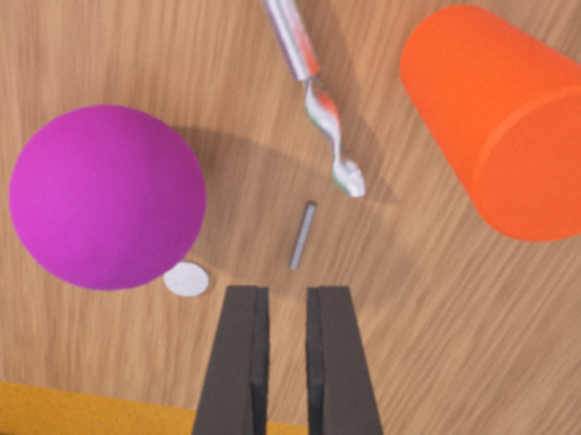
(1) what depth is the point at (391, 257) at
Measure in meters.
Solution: About 0.205m
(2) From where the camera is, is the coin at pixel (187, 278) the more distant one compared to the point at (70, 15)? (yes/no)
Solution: Yes
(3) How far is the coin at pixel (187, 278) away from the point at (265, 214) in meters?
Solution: About 0.045m
